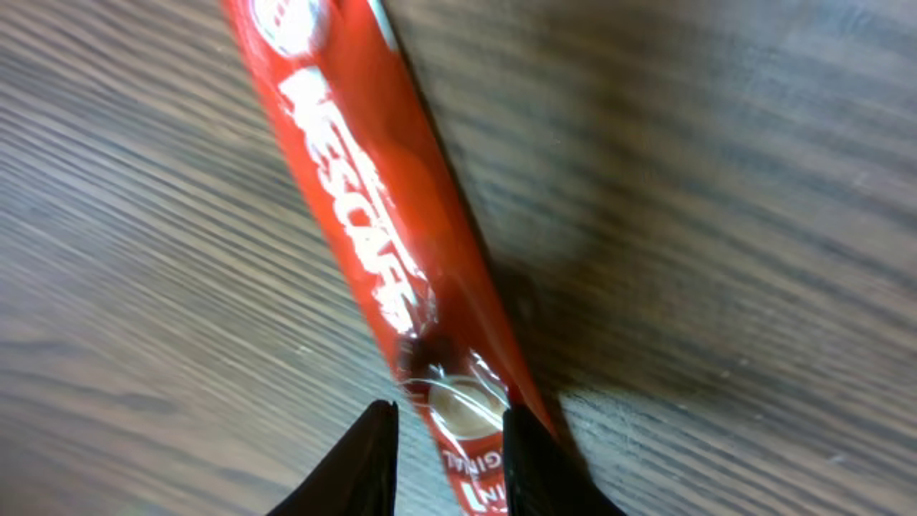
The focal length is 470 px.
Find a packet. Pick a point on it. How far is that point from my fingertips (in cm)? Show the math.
Where the fingertips would meet: pixel (453, 426), depth ≈ 9.5 cm
Packet: pixel (320, 43), depth ≈ 8.1 cm
Forward = object depth − fingertip depth = 8.1 − 9.5 = -1.4 cm
Right of the fingertips ≈ -2.3 cm
Down from the fingertips ≈ -7.2 cm
Distance = √(forward² + right² + down²) = √((-1.4)² + (-2.3)² + (-7.2)²) = 7.7 cm
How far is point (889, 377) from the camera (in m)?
0.081
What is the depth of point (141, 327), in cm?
14.2
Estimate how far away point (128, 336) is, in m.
0.145
